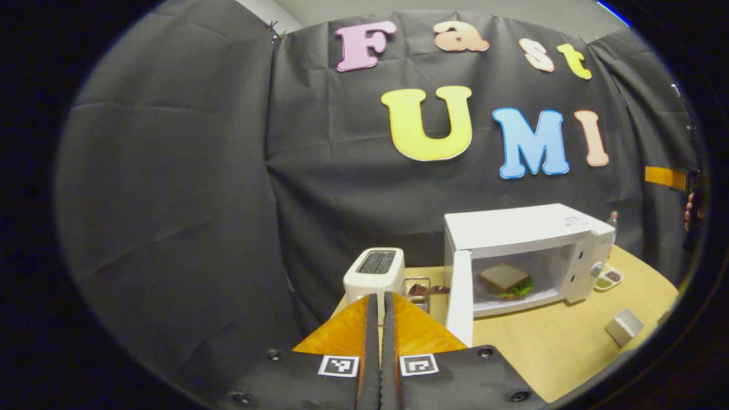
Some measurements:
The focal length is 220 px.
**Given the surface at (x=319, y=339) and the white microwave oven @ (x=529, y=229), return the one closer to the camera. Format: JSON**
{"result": "surface at (x=319, y=339)"}

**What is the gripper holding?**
Nothing that can be seen.

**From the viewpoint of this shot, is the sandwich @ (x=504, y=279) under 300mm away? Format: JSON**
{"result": false}

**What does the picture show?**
A gripper faces a table with a white toaster and an open microwave containing a sandwich, in front of a black curtain with colourful letters reading "Fast UMI".

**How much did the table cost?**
Can't tell from the photo.

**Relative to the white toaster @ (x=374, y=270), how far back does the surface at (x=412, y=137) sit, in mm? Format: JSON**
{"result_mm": 227}

